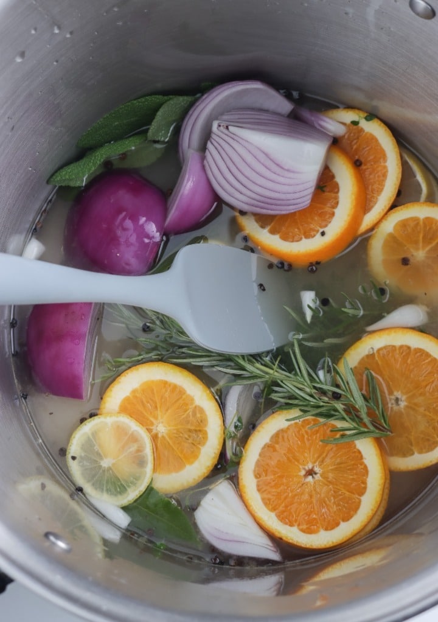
Give the depth of the submerged lemon slice located at (x=111, y=458) relative to the camera. 45.8 centimeters
the depth at the orange slice located at (x=309, y=481)? 44.8 centimeters
How far back from the lens is the rosemary sprig located at (x=268, y=373)? 45.5 centimeters
Which one is closer to the lens, the surface at (x=378, y=192) or the surface at (x=19, y=289), in this image? the surface at (x=19, y=289)
